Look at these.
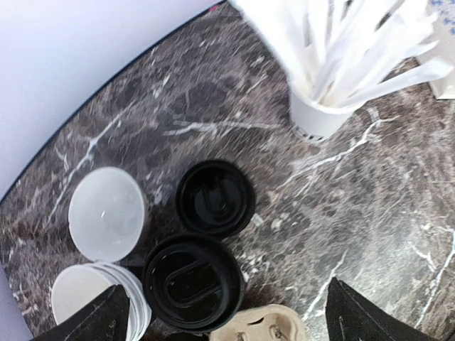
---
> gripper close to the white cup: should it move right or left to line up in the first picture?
left
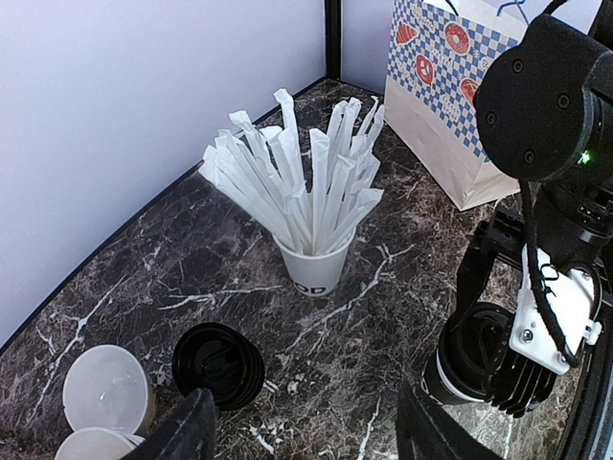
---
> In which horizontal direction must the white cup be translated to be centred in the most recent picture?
right
